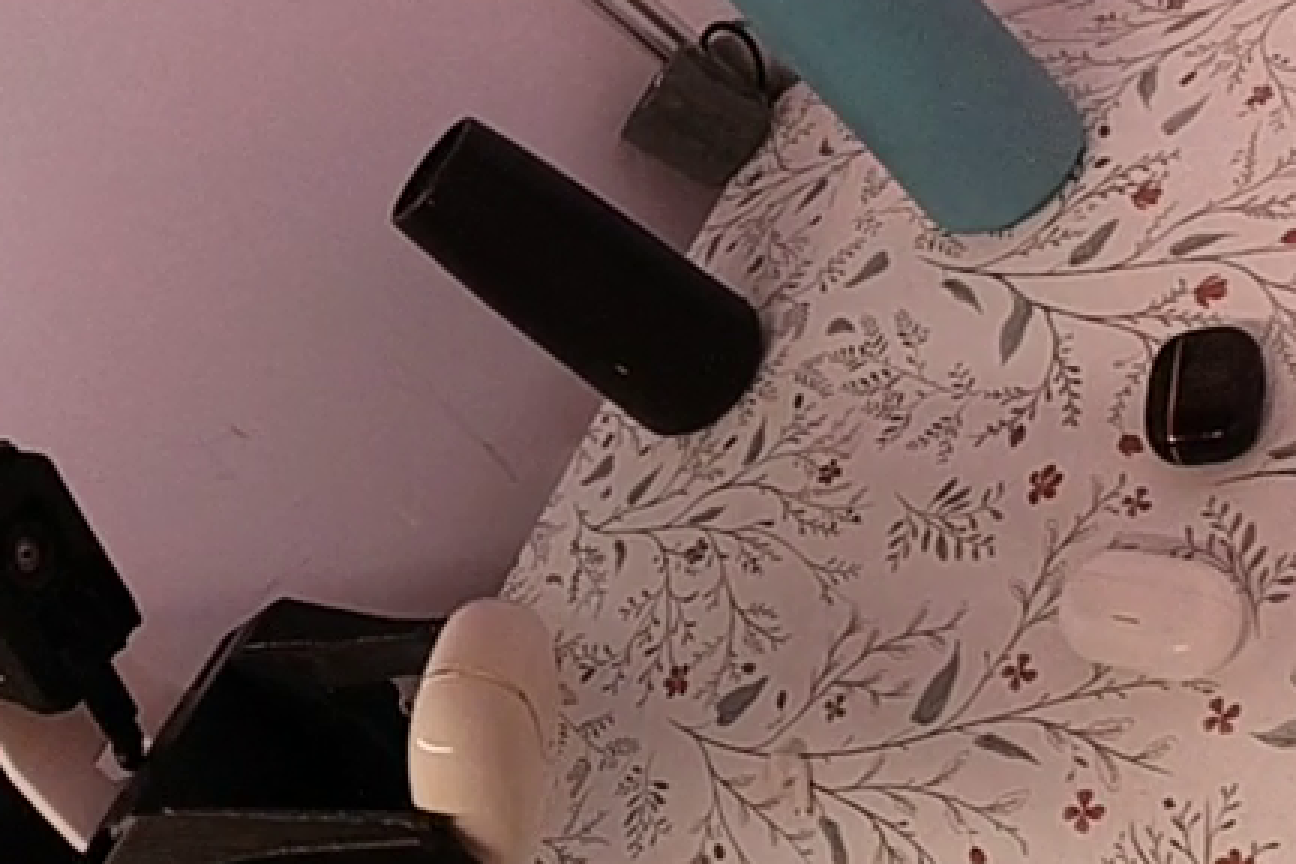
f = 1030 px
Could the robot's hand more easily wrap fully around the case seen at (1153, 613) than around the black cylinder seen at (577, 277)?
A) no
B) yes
B
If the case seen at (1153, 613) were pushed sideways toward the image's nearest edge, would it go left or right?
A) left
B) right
B
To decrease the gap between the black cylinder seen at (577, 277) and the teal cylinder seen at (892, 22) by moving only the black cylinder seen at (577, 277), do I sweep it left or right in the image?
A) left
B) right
B
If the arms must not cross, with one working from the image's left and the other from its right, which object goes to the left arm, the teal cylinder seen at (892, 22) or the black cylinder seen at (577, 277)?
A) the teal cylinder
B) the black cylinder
B
